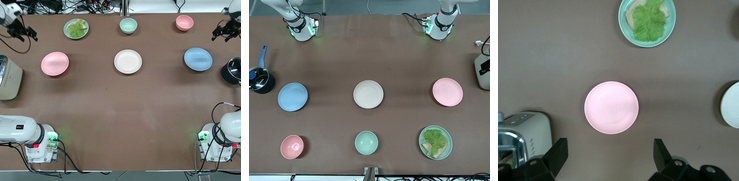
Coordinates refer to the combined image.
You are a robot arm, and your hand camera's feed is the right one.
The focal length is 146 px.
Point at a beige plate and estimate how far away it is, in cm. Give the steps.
Location: (732, 104)
Endpoints: (729, 87), (729, 125)
Span in the image = 125 − 87 = 38 px
Physical span ≈ 15.2 cm
Depth = focal length × physical span ÷ span in the image = 146 × 15.2 ÷ 38 = 58.4 cm
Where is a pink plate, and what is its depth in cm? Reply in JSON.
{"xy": [611, 107], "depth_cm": 55.8}
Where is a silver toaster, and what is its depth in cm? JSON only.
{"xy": [520, 132], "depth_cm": 39.3}
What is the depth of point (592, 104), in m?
0.548
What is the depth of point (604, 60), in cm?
53.3
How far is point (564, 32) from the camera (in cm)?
50.8
